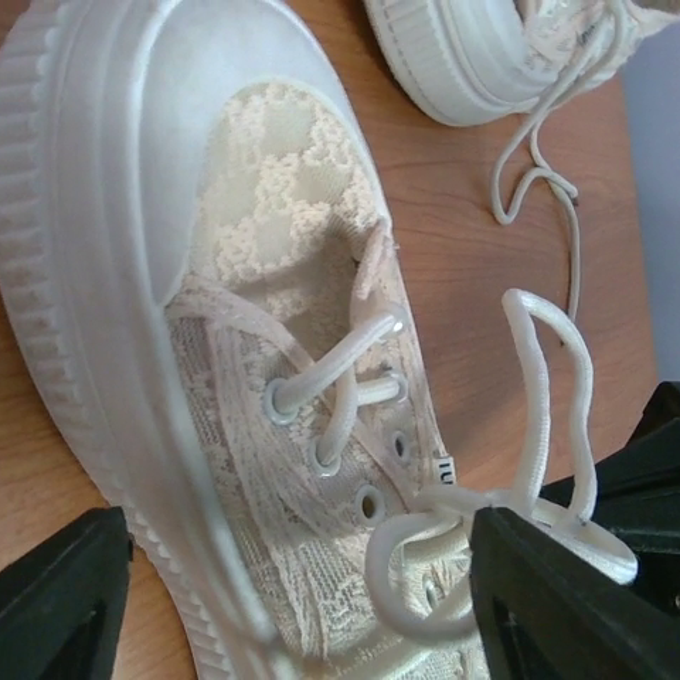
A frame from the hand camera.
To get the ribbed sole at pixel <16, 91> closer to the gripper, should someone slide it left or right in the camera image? right
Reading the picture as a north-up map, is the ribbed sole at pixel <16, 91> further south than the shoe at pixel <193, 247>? no
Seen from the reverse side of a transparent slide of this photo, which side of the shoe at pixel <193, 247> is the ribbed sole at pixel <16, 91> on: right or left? right
